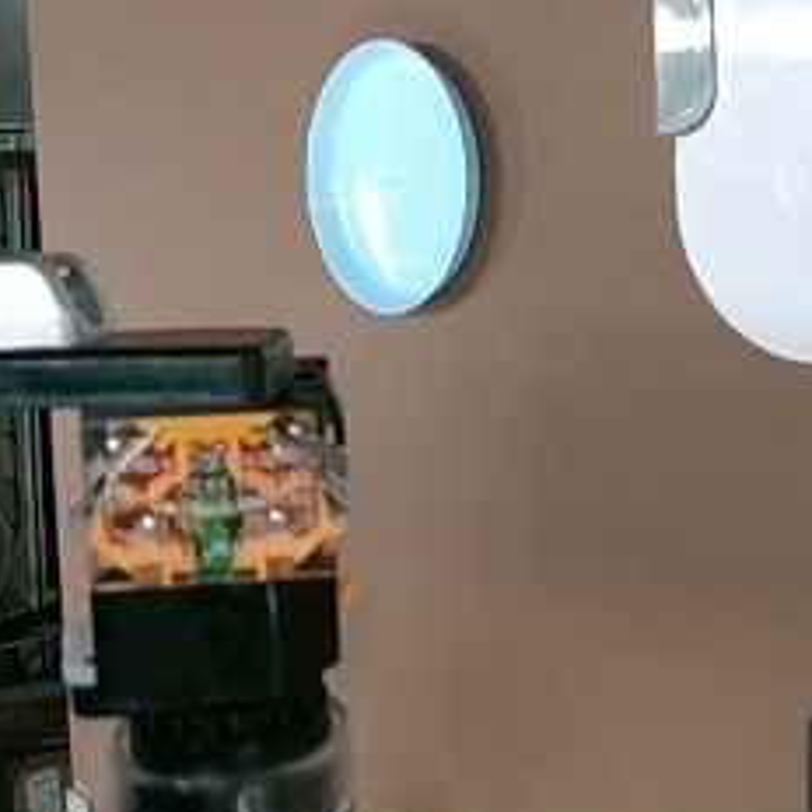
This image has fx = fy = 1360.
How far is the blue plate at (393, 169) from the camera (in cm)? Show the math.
Real size ≈ 18.1 cm
Edges: (393, 43), (393, 313)
Apparent size = 313 - 43 = 270 px
Depth = focal length × real size / apparent size = 1360 × 18.1 / 270 = 91.2 cm
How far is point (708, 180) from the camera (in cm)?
52.3
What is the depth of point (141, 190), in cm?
124.2
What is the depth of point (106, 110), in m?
1.290
